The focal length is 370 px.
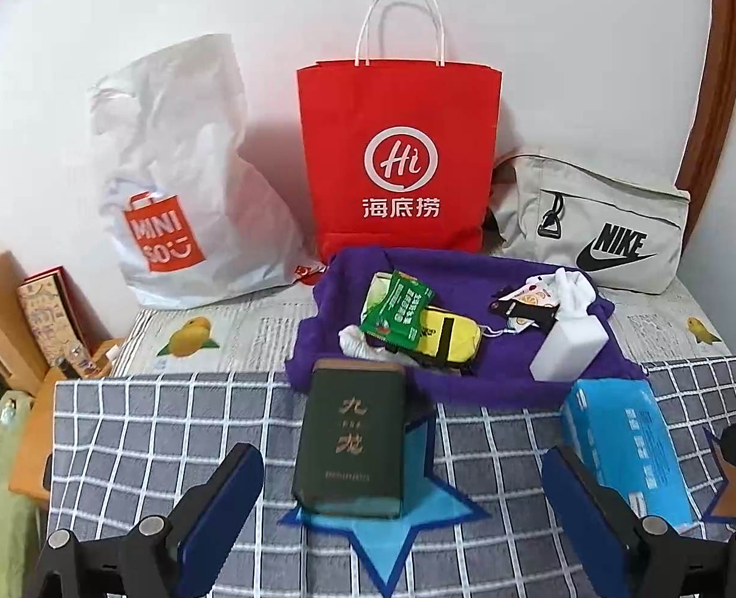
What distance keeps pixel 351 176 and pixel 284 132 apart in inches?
6.05

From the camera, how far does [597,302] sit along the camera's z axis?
39.9cm

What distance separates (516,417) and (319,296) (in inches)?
10.06

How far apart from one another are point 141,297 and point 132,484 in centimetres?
27.3

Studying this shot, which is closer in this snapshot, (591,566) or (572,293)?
(591,566)

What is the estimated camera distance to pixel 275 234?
449mm

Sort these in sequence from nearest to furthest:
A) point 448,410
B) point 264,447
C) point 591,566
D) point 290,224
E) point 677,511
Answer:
point 591,566 < point 677,511 < point 264,447 < point 448,410 < point 290,224

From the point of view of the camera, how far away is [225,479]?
83mm

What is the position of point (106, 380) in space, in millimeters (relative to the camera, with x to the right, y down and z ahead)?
(-304, 81, 343)

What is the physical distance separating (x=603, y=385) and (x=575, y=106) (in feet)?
1.527

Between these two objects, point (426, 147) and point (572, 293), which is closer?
point (572, 293)

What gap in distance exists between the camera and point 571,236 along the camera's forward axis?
0.444 metres

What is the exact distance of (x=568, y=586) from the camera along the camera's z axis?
7.62 inches

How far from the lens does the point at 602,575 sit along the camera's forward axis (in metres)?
0.053

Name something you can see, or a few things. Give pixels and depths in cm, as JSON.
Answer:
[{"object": "white block", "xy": [570, 347], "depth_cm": 29.7}, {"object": "white plastic bag", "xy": [168, 192], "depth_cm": 33.2}, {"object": "yellow pouch", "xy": [452, 337], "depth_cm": 36.8}, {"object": "red paper bag", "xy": [400, 162], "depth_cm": 42.1}, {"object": "grey Nike pouch", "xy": [597, 229], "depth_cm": 43.3}, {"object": "blue star marker", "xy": [391, 537], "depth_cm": 24.8}]

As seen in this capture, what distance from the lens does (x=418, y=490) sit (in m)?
0.279

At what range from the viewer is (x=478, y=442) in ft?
1.008

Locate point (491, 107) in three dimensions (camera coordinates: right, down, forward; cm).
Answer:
(13.5, -22.5, 37.1)
